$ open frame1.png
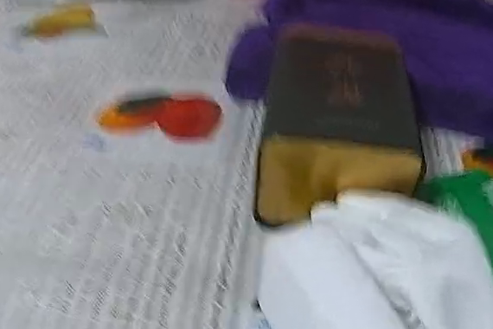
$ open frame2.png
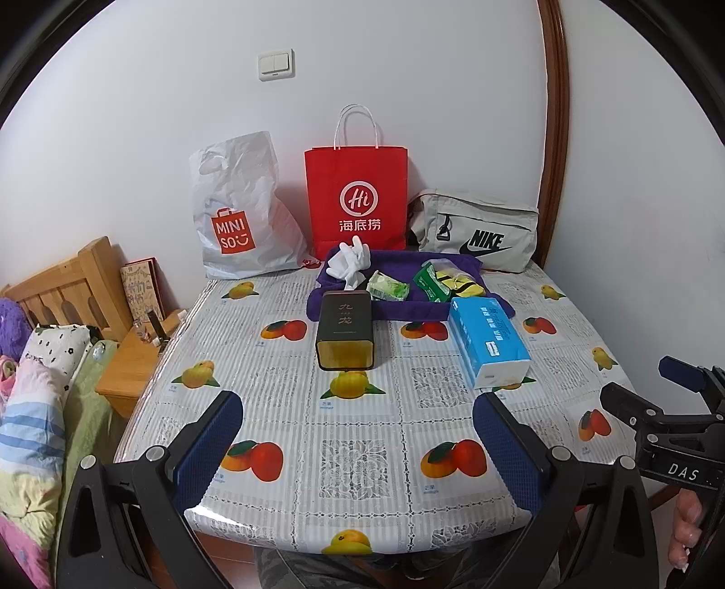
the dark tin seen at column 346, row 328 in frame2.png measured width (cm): 7.8
